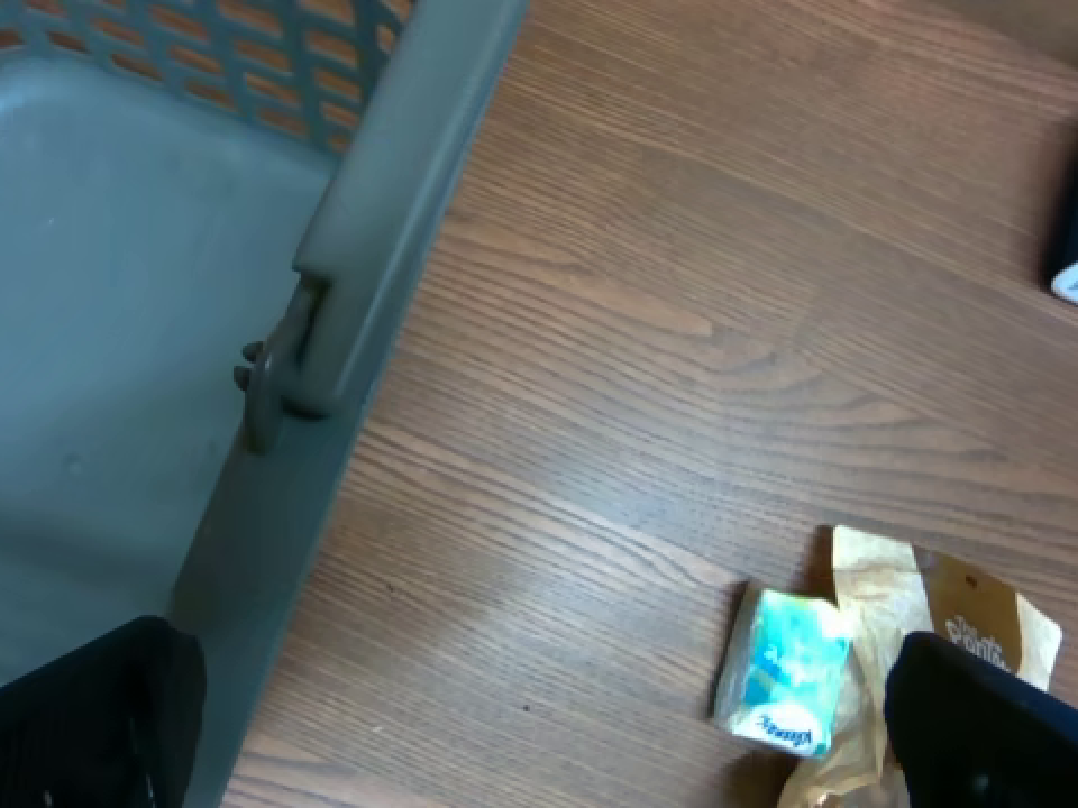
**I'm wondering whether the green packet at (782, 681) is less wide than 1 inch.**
No

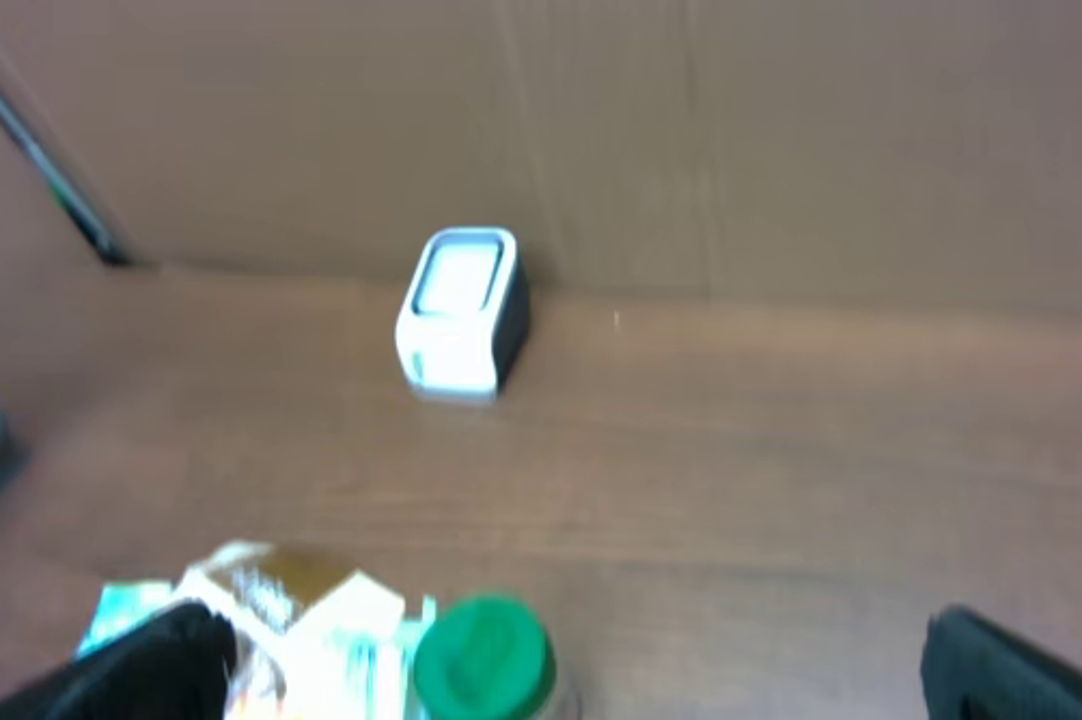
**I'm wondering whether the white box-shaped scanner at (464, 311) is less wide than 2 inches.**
No

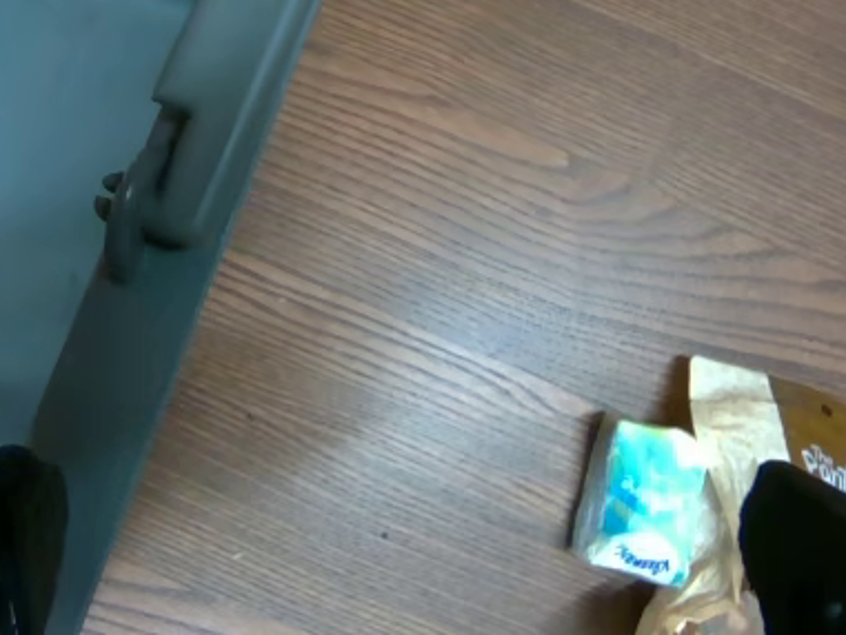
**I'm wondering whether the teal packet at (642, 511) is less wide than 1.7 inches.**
No

